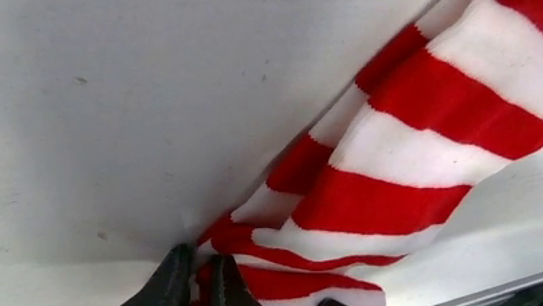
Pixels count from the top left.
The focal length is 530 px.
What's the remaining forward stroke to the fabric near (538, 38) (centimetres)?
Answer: 0.6
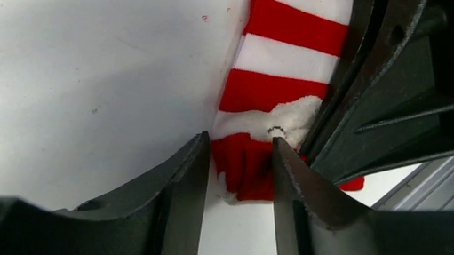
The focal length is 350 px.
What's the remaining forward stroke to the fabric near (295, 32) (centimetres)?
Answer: 5.0
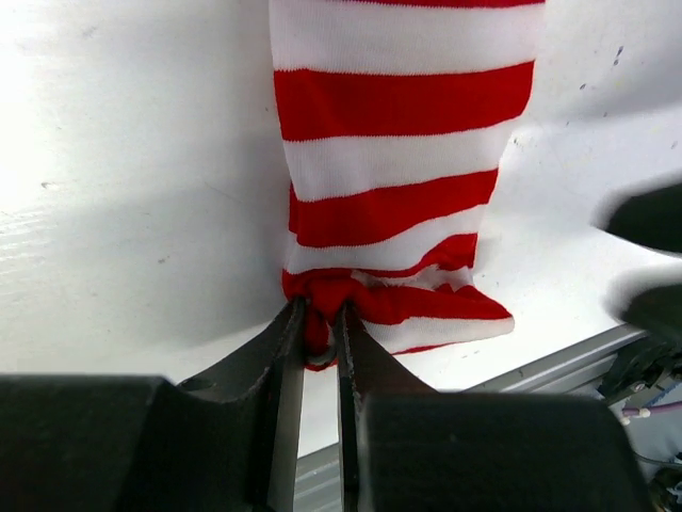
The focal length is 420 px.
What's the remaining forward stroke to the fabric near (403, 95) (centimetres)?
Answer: 2.8
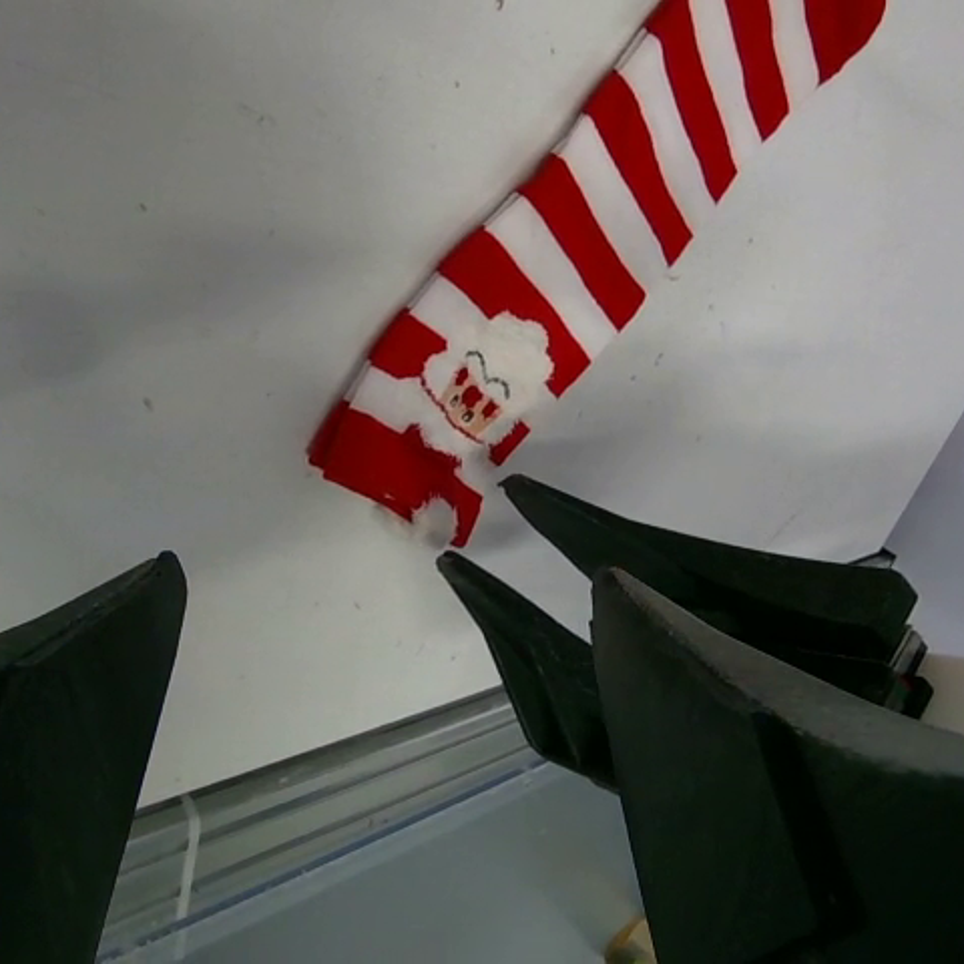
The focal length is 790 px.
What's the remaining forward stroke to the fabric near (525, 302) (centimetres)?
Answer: 12.7
